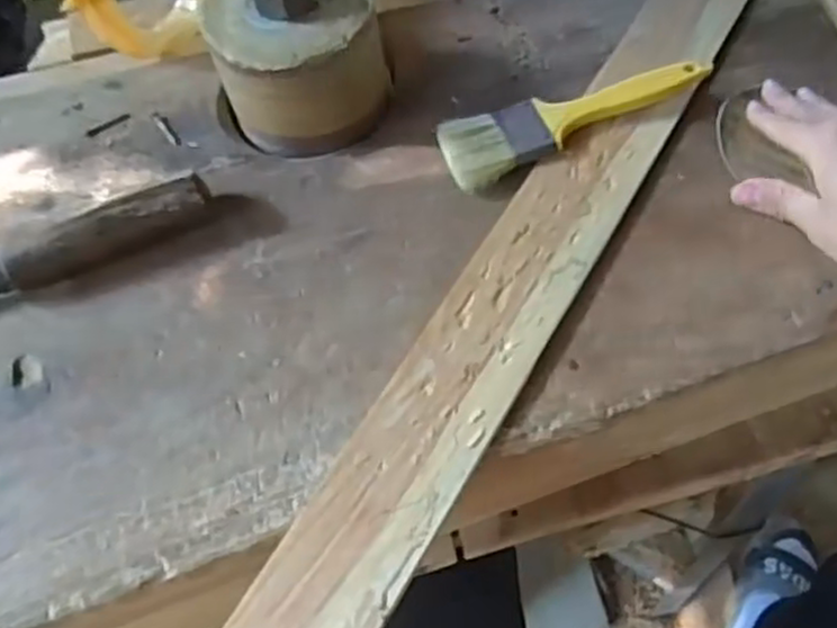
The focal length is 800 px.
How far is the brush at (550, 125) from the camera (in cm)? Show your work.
Opposite edges: (437, 145), (711, 71)
Actual span parallel to the image plane: about 18.0 cm
Span in pixels = sqrt((711 - 437)^2 + (145 - 71)^2) = 284 px
Depth = focal length * actual span / span in pixels = 800 * 18.0 / 284 = 50.7 cm
